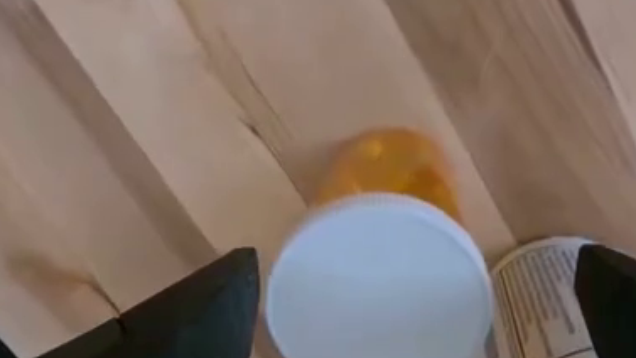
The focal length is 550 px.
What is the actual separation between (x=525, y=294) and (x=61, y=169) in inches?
5.82

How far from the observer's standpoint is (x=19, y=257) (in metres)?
0.198

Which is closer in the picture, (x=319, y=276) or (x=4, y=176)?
(x=319, y=276)

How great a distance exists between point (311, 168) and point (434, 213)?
76 mm

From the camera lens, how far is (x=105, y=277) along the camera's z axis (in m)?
0.197

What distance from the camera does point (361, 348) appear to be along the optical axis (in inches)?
4.12

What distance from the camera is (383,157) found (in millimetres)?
160

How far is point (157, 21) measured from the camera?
0.159 m

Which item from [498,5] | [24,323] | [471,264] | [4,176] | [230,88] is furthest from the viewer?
[24,323]

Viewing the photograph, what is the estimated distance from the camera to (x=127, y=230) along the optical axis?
18.8 centimetres

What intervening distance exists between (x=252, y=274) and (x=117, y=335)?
3.3 cm

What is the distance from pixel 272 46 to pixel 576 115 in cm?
8.9

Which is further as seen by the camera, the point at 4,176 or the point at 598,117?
the point at 4,176

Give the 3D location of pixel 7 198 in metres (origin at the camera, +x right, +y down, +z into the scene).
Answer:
(-0.102, 0.006, 0.190)

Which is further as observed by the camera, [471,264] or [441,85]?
[441,85]

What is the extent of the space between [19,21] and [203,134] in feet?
0.200

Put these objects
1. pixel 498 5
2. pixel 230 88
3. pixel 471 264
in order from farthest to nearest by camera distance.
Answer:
pixel 230 88, pixel 498 5, pixel 471 264

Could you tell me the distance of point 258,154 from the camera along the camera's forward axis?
0.558ft

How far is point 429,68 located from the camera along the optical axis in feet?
0.499

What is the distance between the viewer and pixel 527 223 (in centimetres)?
16.5

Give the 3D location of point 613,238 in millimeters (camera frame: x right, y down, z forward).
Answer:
(92, 19, 162)

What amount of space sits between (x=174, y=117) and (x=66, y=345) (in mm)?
108

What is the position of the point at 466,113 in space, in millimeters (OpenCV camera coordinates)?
(43, -19, 155)
